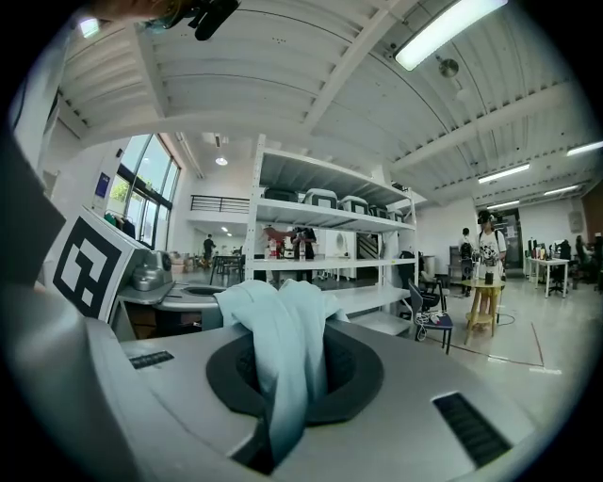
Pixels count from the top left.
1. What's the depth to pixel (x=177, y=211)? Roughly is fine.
approximately 15 ft
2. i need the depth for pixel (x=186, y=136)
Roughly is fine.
approximately 11 ft
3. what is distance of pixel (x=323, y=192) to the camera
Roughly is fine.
approximately 4 ft
